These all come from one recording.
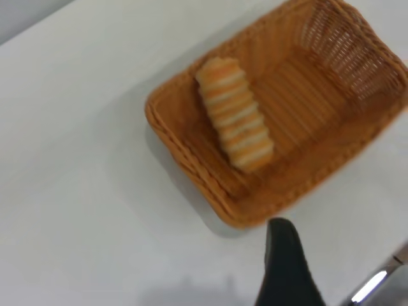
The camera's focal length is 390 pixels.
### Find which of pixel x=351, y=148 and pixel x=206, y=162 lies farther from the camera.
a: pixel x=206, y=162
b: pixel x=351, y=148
a

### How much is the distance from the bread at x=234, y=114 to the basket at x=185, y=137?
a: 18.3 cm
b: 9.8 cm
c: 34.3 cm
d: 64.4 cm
b

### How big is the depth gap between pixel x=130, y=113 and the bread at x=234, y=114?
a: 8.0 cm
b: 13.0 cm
a

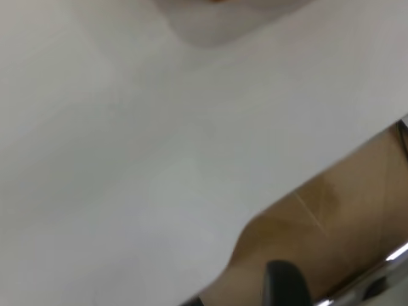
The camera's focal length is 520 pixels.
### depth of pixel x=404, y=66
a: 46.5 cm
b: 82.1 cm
a

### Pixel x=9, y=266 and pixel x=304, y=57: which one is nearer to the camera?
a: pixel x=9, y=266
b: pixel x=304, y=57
a

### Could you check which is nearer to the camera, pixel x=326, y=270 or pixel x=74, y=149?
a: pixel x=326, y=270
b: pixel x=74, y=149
b

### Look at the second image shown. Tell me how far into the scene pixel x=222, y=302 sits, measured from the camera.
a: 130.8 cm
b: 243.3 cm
a

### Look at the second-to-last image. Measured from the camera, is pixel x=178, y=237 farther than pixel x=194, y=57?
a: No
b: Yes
a

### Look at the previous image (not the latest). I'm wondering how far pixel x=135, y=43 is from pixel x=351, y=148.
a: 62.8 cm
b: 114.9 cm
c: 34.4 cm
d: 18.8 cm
c

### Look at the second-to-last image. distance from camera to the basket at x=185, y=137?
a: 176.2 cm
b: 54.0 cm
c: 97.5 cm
b

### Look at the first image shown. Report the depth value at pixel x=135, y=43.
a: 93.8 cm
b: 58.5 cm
b

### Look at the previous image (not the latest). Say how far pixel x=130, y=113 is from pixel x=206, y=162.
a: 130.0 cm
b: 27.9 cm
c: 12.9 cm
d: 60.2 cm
c

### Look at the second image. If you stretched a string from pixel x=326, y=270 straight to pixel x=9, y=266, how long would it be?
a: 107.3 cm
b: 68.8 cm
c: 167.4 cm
a

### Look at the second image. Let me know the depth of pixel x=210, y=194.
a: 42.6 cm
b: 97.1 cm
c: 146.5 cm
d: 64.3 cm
a

